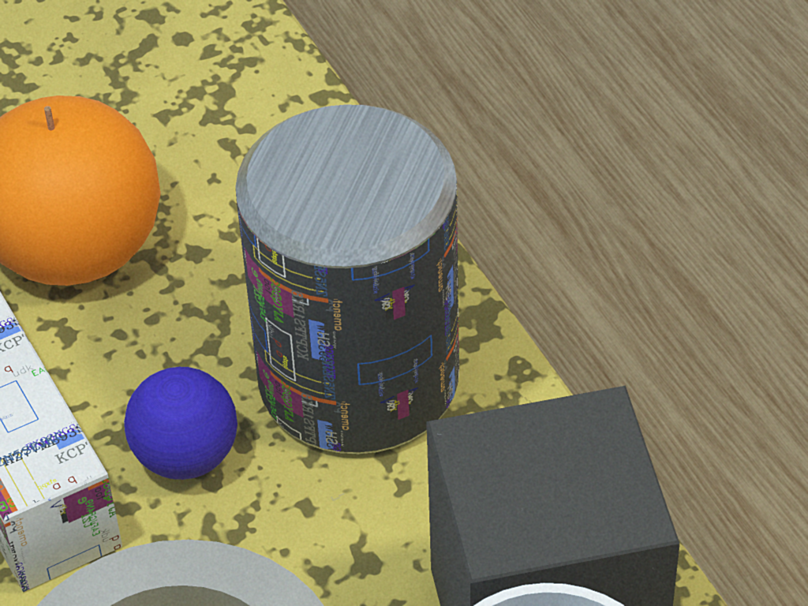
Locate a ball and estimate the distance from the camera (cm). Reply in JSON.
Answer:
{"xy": [181, 423], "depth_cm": 81.6}

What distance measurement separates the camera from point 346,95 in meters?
0.968

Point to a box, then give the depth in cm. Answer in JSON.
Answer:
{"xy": [548, 502], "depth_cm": 73.0}

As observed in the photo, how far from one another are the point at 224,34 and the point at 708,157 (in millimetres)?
898

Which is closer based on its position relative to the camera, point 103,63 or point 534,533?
point 534,533

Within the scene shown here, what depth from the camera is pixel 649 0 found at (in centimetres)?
195.3

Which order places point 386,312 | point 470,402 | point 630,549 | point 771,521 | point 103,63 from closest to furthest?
point 630,549 < point 386,312 < point 470,402 < point 103,63 < point 771,521

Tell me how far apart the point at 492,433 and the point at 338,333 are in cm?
7.5

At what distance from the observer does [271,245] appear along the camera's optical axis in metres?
0.774

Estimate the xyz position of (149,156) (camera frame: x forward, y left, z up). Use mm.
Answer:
(885, 95, 55)

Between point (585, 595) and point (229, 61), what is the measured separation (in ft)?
1.238

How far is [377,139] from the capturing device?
798 millimetres

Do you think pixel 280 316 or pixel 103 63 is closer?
pixel 280 316

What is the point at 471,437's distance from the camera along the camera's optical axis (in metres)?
0.747

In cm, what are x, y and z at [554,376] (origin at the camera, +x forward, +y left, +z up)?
(87.1, -5.5, -2.7)

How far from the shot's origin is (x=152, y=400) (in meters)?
0.820

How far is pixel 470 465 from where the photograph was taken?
74.0 cm

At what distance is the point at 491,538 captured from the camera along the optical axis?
722 millimetres
